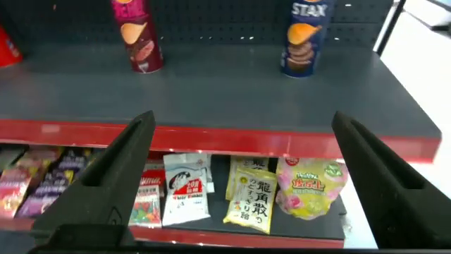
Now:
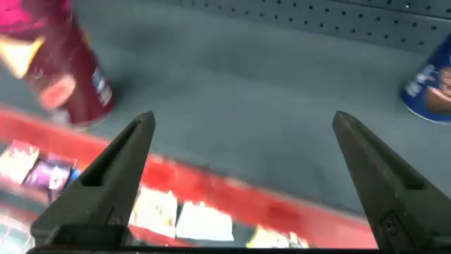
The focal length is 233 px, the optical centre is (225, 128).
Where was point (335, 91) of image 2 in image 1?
[242, 74]
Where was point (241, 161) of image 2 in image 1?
[184, 117]
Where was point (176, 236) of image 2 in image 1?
[166, 228]
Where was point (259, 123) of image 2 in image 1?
[194, 98]
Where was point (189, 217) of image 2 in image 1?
[174, 209]
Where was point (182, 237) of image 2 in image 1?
[170, 227]
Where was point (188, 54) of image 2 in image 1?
[144, 72]
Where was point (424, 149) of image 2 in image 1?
[292, 92]
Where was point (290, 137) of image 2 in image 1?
[214, 101]
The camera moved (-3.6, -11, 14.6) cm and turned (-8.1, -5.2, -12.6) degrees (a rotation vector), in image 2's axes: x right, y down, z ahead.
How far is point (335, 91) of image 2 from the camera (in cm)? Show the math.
Match in image 1: (242, 74)
Lens distortion: small
Without the rotation = (242, 74) rotated by (8.1, 5.2, 12.6) degrees = (280, 45)
Disparity in x = 280 - 335 = -55 px
Pixels from centre = 280 - 225 = 55 px
Depth = (focal length * move right - pixels from centre * move ahead) / disparity = (233 * (-3.6) - 55 * 14.6) / (-55) = (-838.8 - 803) / (-55) = -1641.8 / (-55) = 29.9 cm
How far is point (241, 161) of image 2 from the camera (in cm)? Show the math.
Match in image 1: (184, 117)
Lens distortion: small
Without the rotation = (184, 117) rotated by (8.1, 5.2, 12.6) degrees = (212, 78)
Disparity in y = 78 - 161 = -83 px
Pixels from centre = 78 - 128 = -50 px
Depth = (focal length * move down - pixels from centre * move ahead) / disparity = (233 * (-11) - (-50) * 14.6) / (-83) = (-2563 - (-730)) / (-83) = -1833 / (-83) = 22.1 cm
